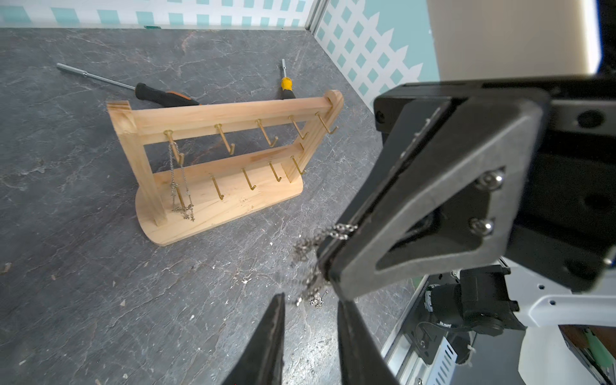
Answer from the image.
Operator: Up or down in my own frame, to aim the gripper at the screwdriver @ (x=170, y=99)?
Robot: It's up in the gripper's frame.
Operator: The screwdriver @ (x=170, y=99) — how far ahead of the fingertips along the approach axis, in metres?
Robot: Roughly 0.310 m ahead of the tips.
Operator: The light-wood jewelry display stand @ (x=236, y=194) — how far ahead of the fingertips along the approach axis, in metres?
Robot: Roughly 0.241 m ahead of the tips.
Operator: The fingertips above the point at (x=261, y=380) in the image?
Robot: Yes.
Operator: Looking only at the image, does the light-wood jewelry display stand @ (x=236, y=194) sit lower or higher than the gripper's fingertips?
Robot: In the image, the light-wood jewelry display stand @ (x=236, y=194) appears higher than the gripper's fingertips.
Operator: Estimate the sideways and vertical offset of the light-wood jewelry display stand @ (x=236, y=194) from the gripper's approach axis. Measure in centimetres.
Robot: It's 11.9 cm left and 7.8 cm down.
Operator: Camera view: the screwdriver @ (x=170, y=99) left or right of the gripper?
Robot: Easy: left.
